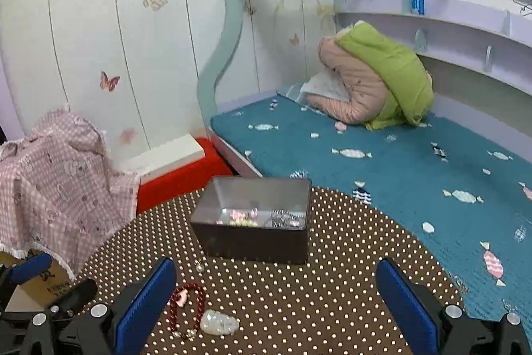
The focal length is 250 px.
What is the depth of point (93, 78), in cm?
97.8
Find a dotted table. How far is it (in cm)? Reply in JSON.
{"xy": [315, 349], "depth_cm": 21.2}
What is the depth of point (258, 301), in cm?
26.7
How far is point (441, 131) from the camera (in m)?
1.107
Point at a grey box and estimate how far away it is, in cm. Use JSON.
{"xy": [251, 237], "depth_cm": 28.1}
